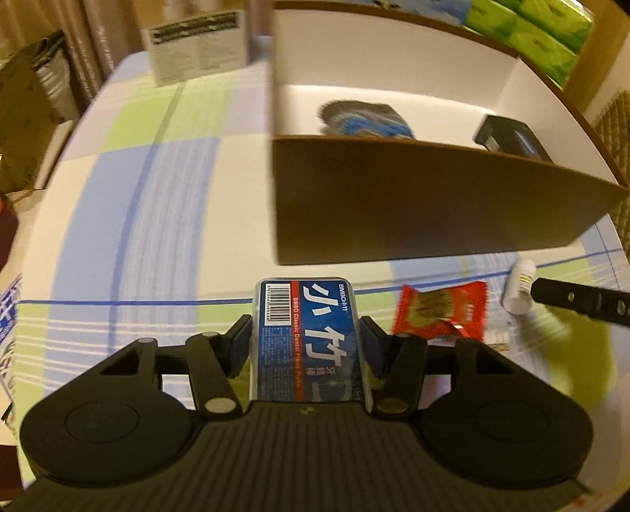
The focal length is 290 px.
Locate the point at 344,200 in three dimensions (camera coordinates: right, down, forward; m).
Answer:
(0.020, -0.026, 0.151)

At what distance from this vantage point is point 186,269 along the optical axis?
21.0cm

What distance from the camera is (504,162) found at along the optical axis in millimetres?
125

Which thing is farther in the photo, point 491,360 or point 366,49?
point 366,49

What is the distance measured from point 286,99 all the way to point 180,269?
229 mm

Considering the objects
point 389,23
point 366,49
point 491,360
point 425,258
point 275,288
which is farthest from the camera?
point 366,49

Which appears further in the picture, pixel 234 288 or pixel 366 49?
pixel 366 49

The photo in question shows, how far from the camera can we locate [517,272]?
211mm

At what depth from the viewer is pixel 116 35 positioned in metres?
0.82

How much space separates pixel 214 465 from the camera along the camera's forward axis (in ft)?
0.14

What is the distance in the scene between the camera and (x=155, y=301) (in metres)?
0.20

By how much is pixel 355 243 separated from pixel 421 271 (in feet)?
0.23

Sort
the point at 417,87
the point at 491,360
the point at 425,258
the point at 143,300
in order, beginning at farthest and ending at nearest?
the point at 417,87 > the point at 425,258 > the point at 143,300 > the point at 491,360

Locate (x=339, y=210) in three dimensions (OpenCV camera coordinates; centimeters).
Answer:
(1.8, -2.2, 15.8)

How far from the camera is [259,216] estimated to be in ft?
0.78

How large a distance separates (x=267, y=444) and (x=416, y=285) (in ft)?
0.64

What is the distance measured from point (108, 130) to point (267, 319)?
1.057 feet

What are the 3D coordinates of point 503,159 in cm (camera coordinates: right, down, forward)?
(10.3, -4.8, 12.3)

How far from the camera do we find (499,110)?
34.2cm

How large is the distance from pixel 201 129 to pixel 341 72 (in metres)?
0.18

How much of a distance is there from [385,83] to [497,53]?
0.17 meters

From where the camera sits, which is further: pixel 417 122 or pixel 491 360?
pixel 417 122

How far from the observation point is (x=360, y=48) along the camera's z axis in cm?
28.1
